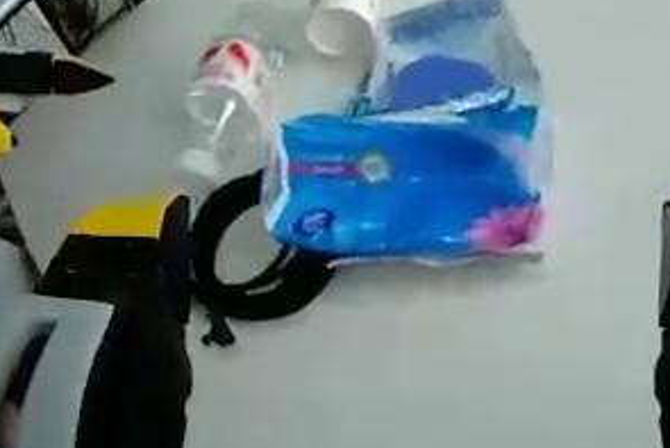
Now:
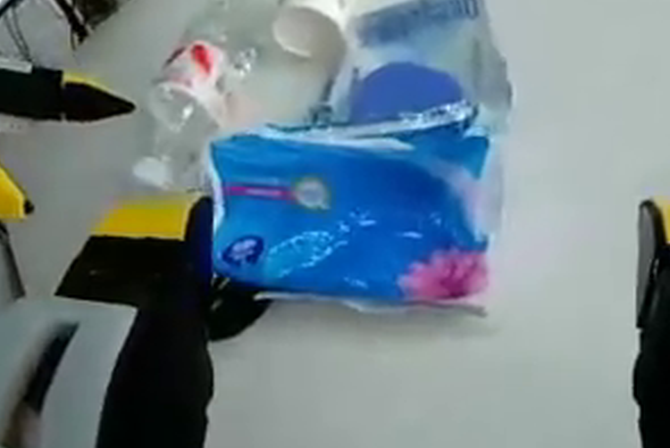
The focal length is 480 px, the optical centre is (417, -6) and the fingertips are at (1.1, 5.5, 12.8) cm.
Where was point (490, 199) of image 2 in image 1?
[542, 160]
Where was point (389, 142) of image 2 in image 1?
[444, 117]
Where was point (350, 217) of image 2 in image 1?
[412, 186]
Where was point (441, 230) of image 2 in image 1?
[498, 191]
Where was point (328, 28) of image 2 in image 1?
[360, 27]
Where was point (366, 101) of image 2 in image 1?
[405, 90]
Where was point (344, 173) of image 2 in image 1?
[403, 148]
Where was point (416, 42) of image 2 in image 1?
[442, 39]
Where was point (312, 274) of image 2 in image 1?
[381, 238]
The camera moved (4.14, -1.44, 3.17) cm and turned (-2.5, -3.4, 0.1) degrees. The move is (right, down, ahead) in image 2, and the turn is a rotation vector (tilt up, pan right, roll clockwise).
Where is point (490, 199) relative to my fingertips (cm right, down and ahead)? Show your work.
Match in image 1: (542, 160)
Lens distortion: large, but it mostly cancels out here
With the camera's turn undone = (542, 160) rotated by (2.5, 3.4, -0.1) degrees = (571, 139)
Disparity in x = 571 - 490 = 81 px
Pixels from centre = 571 - 417 = 154 px
Depth = (focal length · move right - pixels from centre · move ahead) / disparity = (480 · 4.14 - 154 · 3.17) / 81 = (1987.2 - 488.18) / 81 = 1499.02 / 81 = 18.5 cm
Right of the camera ≈ 3.0 cm
Down from the camera ≈ 8.5 cm
Offset = (right, down, depth) - fingertips = (3.0, 8.5, 18.5) - (1.1, 5.5, 12.8) = (1.9, 3.0, 5.7) cm
Between the fingers? no
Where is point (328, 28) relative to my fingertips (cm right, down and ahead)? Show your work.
Match in image 1: (360, 27)
Lens distortion: small
With the camera's turn undone = (360, 27) rotated by (2.5, 3.4, -0.1) degrees = (389, 6)
Disparity in x = 389 - 328 = 61 px
Pixels from centre = 389 - 417 = -28 px
Depth = (focal length · move right - pixels from centre · move ahead) / disparity = (480 · 4.14 - (-28) · 3.17) / 61 = (1987.2 - (-88.76)) / 61 = 2075.96 / 61 = 34.0 cm
Right of the camera ≈ -6.5 cm
Down from the camera ≈ 2.4 cm
Offset = (right, down, depth) - fingertips = (-6.5, 2.4, 34.0) - (1.1, 5.5, 12.8) = (-7.6, -3.1, 21.2) cm
Between the fingers? no
